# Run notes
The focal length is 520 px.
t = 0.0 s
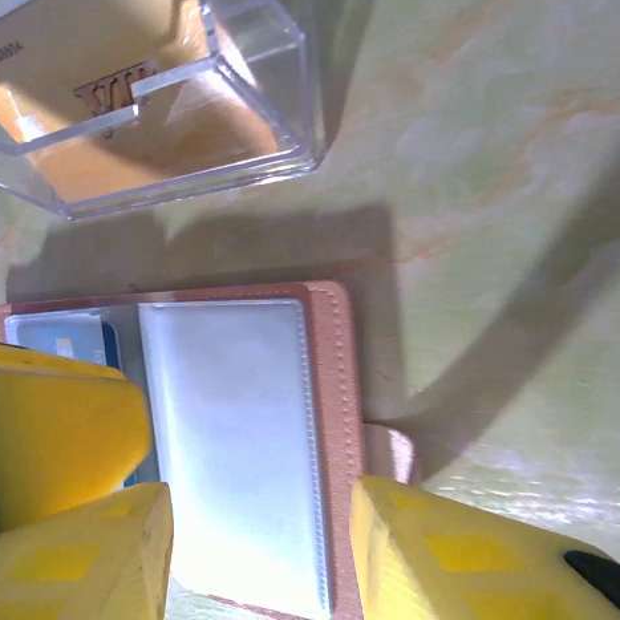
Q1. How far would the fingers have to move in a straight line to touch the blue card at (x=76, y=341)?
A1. About 0.111 metres.

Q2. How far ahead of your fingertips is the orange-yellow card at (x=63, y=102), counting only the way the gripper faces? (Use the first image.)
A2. About 0.087 metres.

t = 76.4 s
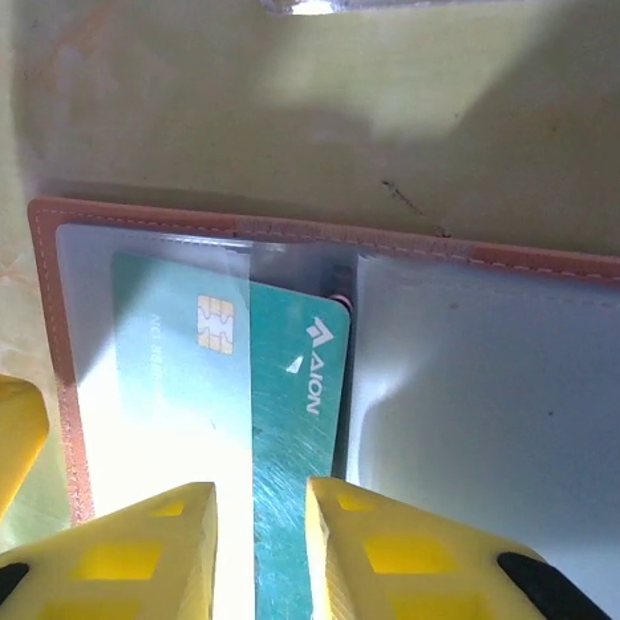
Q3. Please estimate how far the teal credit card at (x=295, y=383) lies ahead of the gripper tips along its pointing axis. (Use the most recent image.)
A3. About 0.015 metres.

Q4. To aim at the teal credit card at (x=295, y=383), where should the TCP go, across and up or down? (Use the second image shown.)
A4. Right: 0.007 metres, up: 0.016 metres.

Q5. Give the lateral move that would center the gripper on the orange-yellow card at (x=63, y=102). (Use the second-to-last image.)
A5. Left: 0.056 metres.

